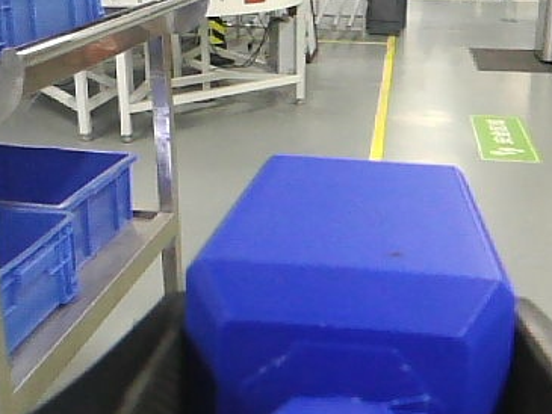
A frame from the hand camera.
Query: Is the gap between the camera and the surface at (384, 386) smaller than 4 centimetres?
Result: No
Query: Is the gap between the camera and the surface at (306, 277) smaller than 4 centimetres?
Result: No
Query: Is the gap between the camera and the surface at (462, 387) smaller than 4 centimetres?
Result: No
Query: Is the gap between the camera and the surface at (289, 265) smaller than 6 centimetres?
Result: No
